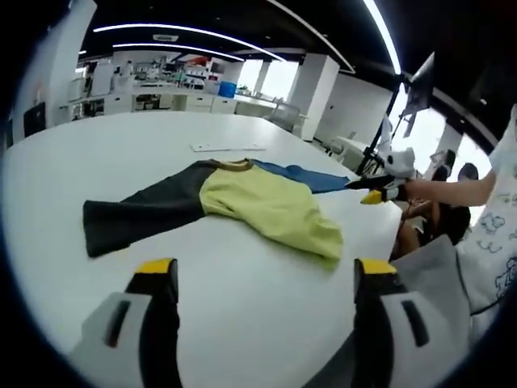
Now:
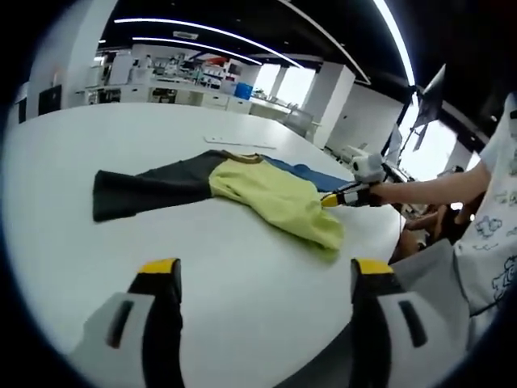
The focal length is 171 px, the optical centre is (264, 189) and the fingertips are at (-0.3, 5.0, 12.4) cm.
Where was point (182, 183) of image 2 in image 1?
[172, 205]
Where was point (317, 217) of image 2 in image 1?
[315, 227]
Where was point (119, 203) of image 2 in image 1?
[111, 235]
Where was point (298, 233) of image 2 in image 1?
[297, 245]
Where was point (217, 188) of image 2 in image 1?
[209, 206]
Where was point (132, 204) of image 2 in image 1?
[124, 234]
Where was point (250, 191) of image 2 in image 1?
[243, 203]
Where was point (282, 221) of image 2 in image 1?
[280, 235]
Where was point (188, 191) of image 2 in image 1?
[179, 212]
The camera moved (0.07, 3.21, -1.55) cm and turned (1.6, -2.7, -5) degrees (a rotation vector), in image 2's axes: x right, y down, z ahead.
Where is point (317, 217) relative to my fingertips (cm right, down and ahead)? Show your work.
Match in image 1: (315, 227)
Lens distortion: small
Without the rotation = (315, 227) rotated by (-1.6, 2.7, 5) degrees = (320, 237)
Disparity in y = 237 - 217 = 20 px
Pixels from centre = 237 - 189 = 48 px
Depth = (focal length · move down - pixels from centre · move ahead) / disparity = (171 · 3.21 - 48 · (-1.55)) / 20 = (548.91 - (-74.4)) / 20 = 623.31 / 20 = 31.2 cm
Right of the camera ≈ 10.0 cm
Down from the camera ≈ 5.5 cm
Offset = (right, down, depth) - fingertips = (10.0, 5.5, 31.2) - (-0.3, 5.0, 12.4) = (10.3, 0.5, 18.8) cm
If I closed now, would that point be between the fingertips? no
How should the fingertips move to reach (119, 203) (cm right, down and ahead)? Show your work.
Match in image 1: (111, 235)
Lens distortion: too large to triangulate
Estimated depth ≈ 20.2 cm
Right of the camera ≈ -23.7 cm
Down from the camera ≈ 2.3 cm
Offset = (right, down, depth) - fingertips = (-23.7, 2.3, 20.2) - (-0.3, 5.0, 12.4) = (-23.4, -2.7, 7.8) cm
If I closed now, would that point be between the fingertips? no
